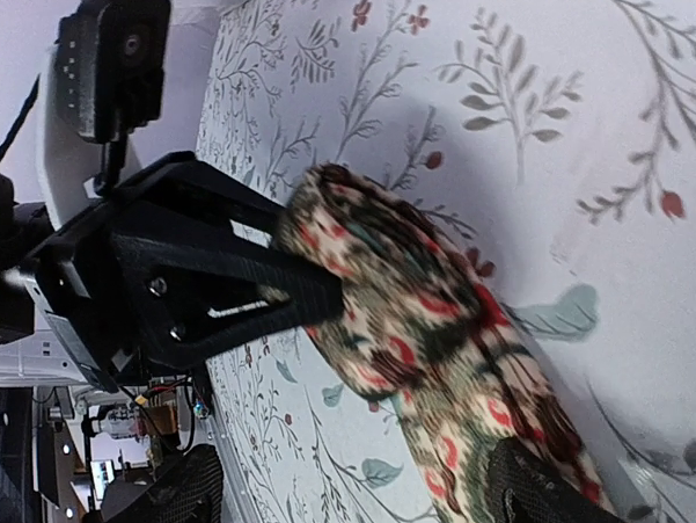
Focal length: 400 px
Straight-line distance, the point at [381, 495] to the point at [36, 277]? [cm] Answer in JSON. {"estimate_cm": 15.5}
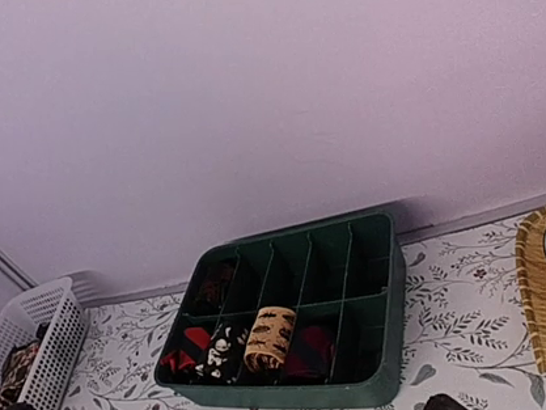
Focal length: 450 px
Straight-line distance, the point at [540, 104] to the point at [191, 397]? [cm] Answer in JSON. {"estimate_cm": 56.4}
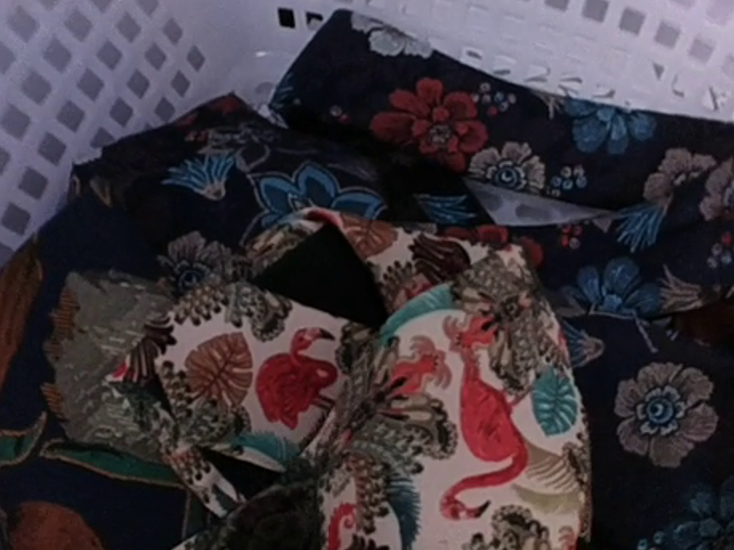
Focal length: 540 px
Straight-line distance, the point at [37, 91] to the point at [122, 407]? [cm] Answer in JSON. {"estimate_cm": 8.2}
